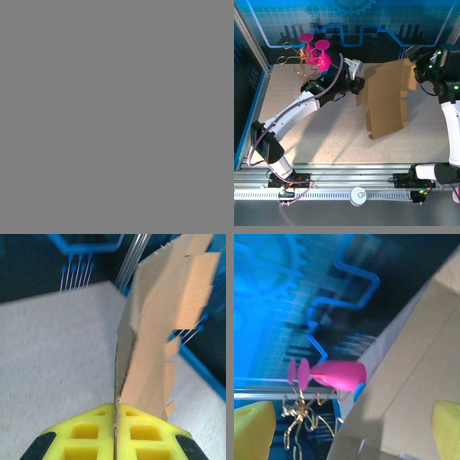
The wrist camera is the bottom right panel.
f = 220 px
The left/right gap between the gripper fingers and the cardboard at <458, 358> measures 11.4 centimetres to the right.
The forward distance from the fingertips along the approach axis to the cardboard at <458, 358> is 12.3 centimetres.
